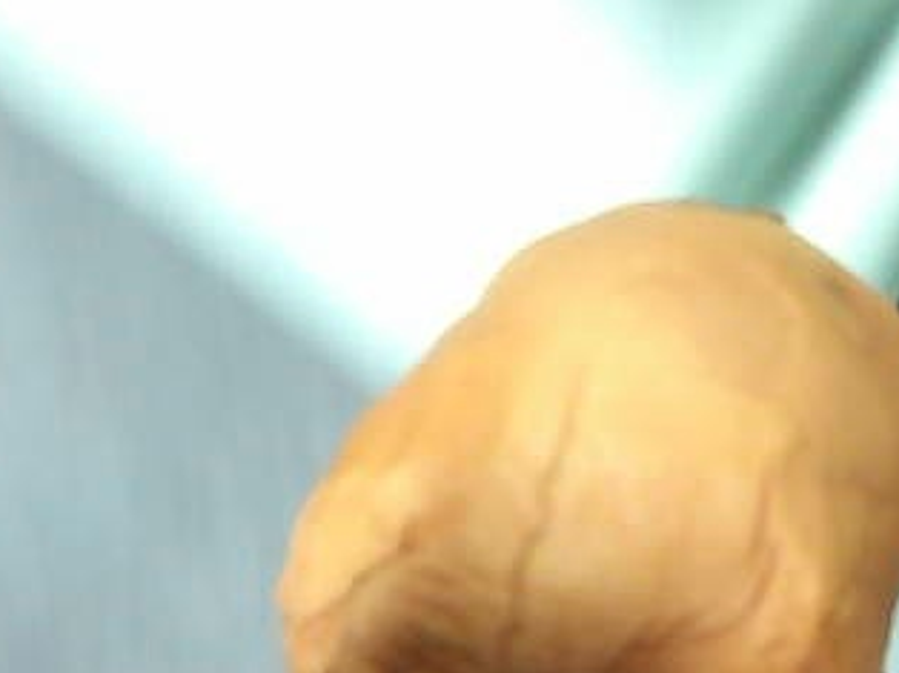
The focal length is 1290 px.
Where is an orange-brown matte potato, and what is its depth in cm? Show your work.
Location: (594, 574)
Opposite edges: (287, 650), (883, 650)
Size in pixels = 883 - 287 = 596 px
Real size: about 4.0 cm
Depth = focal length * real size / size in pixels = 1290 * 4.0 / 596 = 8.7 cm
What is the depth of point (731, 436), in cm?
8.2
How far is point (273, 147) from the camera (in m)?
0.189
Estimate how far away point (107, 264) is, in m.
0.281
